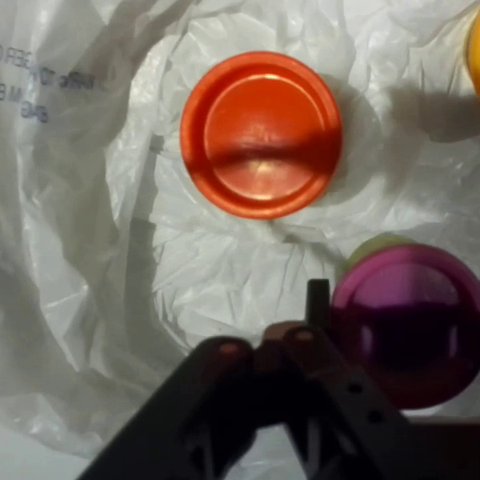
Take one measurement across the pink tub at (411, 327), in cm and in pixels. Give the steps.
Actual span: about 5.1 cm
Edges: (353, 258), (473, 379)
Span in pixels = sqrt((473 - 353)^2 + (379 - 258)^2) = 170 px
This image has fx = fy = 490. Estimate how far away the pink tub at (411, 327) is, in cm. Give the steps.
Depth = focal length * actual span / span in pixels = 490 * 5.1 / 170 = 14.7 cm
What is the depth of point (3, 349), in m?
0.173
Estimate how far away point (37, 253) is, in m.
0.181
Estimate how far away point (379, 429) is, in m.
0.084
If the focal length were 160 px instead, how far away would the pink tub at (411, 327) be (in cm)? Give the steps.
Depth = focal length * actual span / span in pixels = 160 * 5.1 / 170 = 4.8 cm
